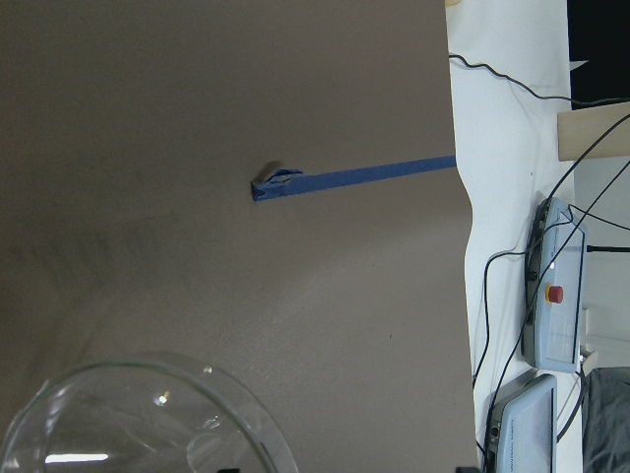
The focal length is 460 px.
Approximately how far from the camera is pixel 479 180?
0.66 meters

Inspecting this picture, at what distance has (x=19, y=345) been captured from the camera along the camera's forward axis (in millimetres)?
173

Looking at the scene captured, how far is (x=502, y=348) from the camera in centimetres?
71.6

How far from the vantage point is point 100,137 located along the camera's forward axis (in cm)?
19.3

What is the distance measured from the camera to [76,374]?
18.5 centimetres

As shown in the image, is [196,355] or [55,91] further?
[196,355]

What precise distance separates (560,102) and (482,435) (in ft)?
2.06

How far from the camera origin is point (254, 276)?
25.0 cm

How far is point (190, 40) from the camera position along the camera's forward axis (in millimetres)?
221

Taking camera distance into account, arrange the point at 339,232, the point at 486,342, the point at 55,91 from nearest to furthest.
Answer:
the point at 55,91 < the point at 339,232 < the point at 486,342

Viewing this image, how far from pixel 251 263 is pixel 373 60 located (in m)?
0.17

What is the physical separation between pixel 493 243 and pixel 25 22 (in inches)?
25.46

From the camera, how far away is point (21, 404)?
174mm

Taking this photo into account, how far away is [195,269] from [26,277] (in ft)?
0.24

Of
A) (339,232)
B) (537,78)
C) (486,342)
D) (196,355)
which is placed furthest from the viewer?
(537,78)

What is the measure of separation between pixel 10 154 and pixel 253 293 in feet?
0.42

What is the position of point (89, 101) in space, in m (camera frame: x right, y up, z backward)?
(-0.094, 0.057, -0.189)

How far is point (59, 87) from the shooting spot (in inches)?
7.13

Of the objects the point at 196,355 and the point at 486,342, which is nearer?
the point at 196,355

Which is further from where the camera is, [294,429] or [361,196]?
[361,196]

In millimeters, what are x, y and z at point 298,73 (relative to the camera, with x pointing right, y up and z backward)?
(-10, 97, -269)

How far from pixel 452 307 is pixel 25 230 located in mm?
326

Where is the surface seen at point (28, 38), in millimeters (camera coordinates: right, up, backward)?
(-109, 76, -173)
